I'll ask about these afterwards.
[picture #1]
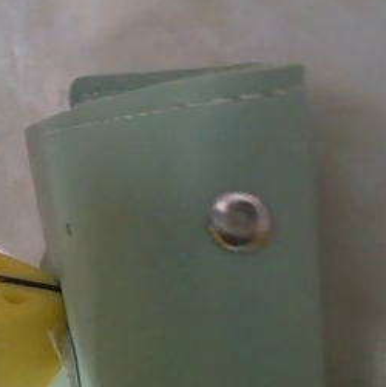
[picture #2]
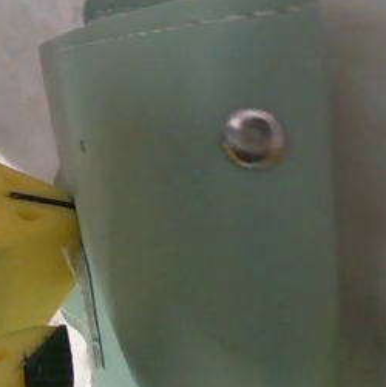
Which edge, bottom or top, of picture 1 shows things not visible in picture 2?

Top.

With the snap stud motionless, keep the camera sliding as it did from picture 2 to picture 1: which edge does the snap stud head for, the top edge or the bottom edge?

The bottom edge.

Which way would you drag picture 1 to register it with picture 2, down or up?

Up.

